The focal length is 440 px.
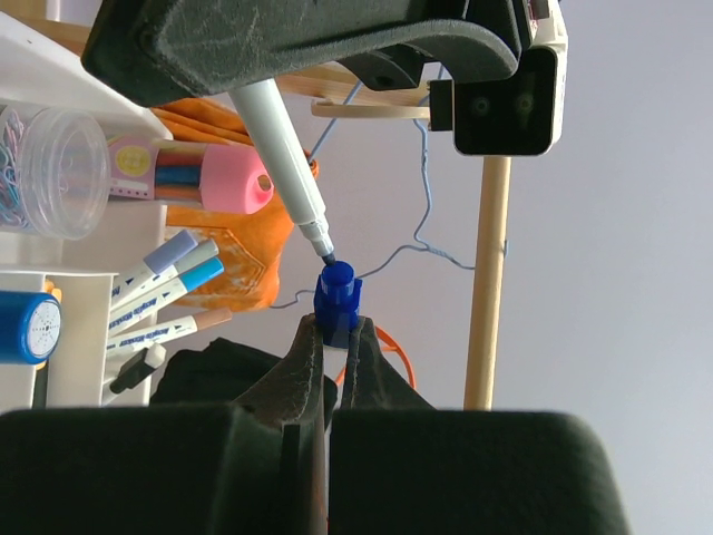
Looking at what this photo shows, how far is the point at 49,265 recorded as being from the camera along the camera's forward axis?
0.273m

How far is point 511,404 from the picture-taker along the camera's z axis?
70.9cm

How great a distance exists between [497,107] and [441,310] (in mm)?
532

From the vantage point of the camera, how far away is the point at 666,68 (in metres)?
0.684

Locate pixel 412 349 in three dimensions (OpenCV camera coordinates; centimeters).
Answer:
(8.4, 12.6, 69.2)

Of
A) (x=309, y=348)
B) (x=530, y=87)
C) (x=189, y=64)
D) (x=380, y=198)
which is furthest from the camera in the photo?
(x=380, y=198)

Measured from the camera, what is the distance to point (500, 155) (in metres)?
0.187

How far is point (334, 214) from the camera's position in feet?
2.208

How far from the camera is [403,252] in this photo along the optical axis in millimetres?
681

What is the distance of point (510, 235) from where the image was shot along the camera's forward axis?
0.685 m

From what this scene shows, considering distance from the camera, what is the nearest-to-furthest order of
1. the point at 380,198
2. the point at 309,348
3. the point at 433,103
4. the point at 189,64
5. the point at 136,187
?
the point at 189,64 → the point at 309,348 → the point at 433,103 → the point at 136,187 → the point at 380,198

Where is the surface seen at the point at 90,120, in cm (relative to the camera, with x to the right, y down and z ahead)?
(-12.8, -7.1, 20.6)

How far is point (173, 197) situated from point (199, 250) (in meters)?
0.040

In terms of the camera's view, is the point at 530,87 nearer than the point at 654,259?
Yes

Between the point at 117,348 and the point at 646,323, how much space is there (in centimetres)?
76.8

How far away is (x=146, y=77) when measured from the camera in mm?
73

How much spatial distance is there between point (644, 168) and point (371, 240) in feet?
1.485

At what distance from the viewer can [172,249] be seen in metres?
0.260

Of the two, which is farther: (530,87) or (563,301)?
(563,301)

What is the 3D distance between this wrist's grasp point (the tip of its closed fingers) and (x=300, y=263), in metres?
0.540

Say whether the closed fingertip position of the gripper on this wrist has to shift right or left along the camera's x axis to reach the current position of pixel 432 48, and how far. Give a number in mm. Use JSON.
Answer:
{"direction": "right", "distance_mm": 27}

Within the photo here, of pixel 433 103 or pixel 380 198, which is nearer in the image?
pixel 433 103

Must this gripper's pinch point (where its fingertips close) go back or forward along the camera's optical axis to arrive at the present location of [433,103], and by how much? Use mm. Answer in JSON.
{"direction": "forward", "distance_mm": 52}

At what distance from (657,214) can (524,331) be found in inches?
11.35

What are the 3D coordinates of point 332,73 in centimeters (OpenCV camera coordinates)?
(-2.6, -19.0, 42.0)

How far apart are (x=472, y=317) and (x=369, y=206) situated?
0.279m

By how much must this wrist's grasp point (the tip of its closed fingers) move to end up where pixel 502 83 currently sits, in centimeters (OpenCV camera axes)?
(6.4, -9.5, 2.7)
